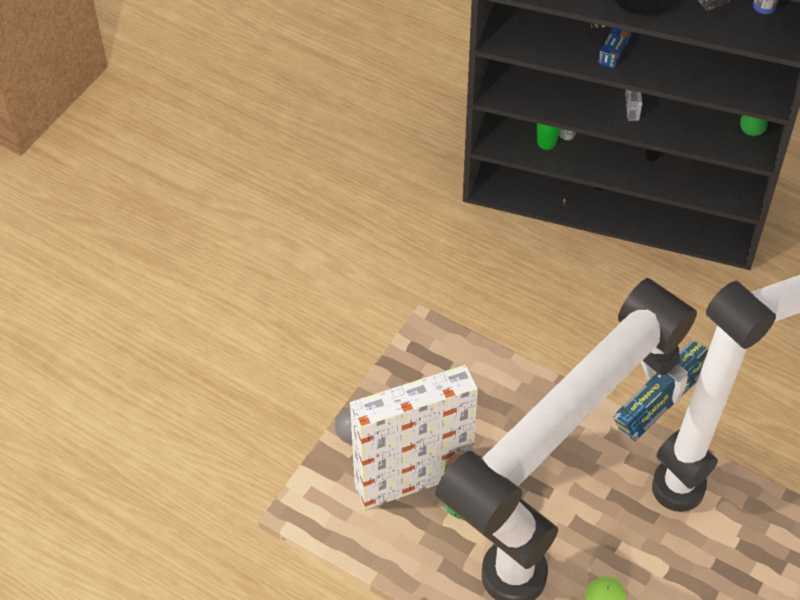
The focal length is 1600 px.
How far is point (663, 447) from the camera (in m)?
2.70
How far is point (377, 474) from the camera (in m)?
2.70
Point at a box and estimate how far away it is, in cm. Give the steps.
Pixel: (411, 434)
Edges: (353, 457), (475, 416)
Span in pixels = √((475 − 353)² + (457 − 416)²) = 129 px
Physical span ≈ 21.6 cm
Distance from the camera = focal length × physical span ÷ span in pixels = 1600 × 21.6 ÷ 129 = 267.9 cm
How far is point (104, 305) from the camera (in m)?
4.11
